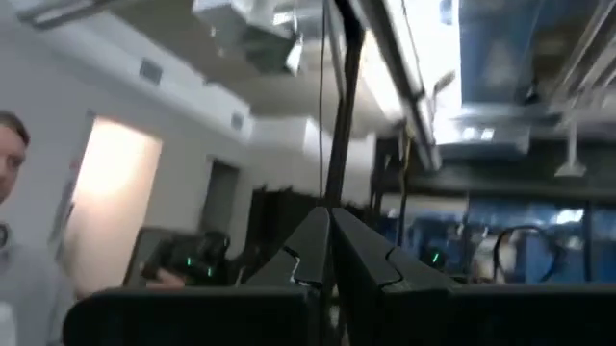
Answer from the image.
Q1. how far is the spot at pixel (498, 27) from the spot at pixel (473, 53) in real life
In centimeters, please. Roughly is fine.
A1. roughly 28 centimeters

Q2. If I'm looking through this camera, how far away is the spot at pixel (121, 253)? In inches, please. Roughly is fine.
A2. roughly 142 inches

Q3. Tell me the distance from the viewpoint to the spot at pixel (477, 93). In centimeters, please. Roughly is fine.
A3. roughly 280 centimeters

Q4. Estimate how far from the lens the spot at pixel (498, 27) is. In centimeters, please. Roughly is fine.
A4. roughly 210 centimeters

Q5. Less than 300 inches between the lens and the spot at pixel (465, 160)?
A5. yes

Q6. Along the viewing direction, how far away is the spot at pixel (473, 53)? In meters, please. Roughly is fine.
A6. roughly 2.37 meters

